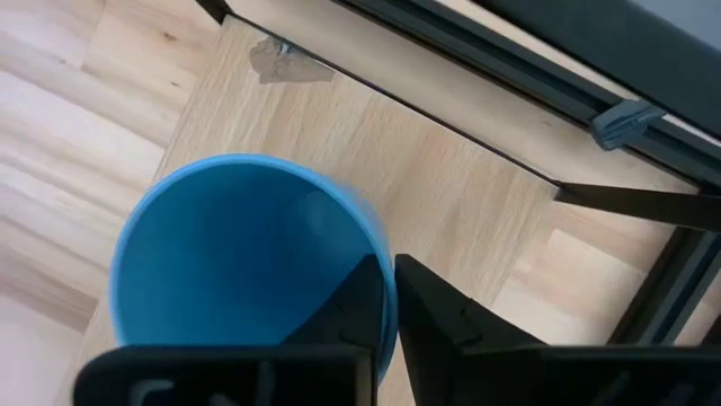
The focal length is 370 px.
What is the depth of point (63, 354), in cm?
25.8
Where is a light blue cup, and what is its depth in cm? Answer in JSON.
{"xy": [249, 235], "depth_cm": 14.6}
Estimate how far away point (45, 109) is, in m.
0.241
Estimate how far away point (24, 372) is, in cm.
26.0
